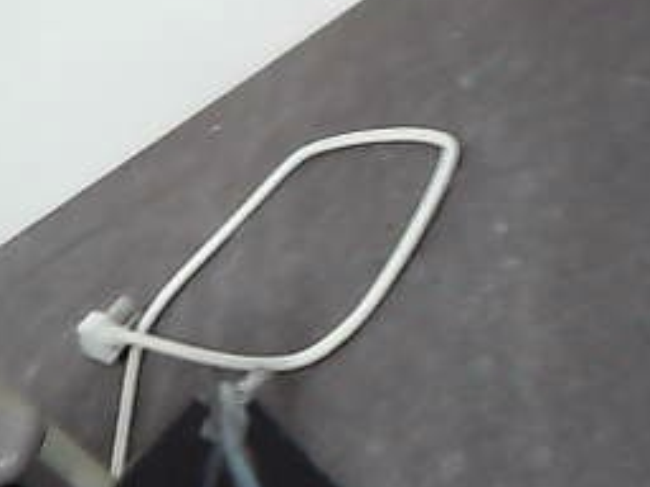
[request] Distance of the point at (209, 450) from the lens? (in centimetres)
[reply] Approximately 11.3 cm.
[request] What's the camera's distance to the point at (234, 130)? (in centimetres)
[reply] The point at (234, 130) sits about 79.9 cm away.
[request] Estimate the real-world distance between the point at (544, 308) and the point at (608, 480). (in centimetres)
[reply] That's roughly 9.4 cm.
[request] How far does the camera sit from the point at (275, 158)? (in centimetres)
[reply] The camera is 72.6 cm from the point at (275, 158).
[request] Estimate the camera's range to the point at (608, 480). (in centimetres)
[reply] Its depth is about 39.2 cm.
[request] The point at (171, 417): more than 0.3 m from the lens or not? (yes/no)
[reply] yes
